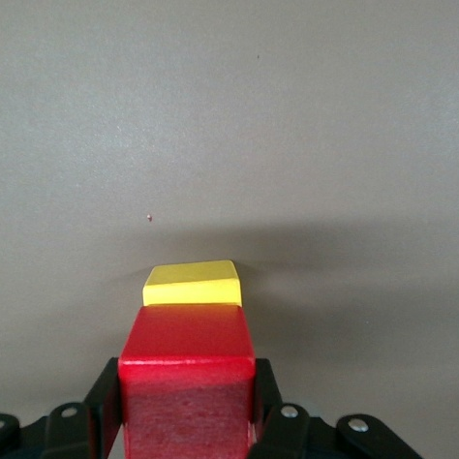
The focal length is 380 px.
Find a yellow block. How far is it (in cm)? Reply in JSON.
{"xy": [191, 283], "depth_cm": 19.0}
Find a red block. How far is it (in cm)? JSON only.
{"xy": [187, 388], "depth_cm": 13.7}
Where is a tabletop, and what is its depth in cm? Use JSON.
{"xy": [209, 116], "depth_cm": 22.3}
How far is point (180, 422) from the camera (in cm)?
13.9
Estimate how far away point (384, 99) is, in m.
0.23
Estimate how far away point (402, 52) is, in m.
0.22
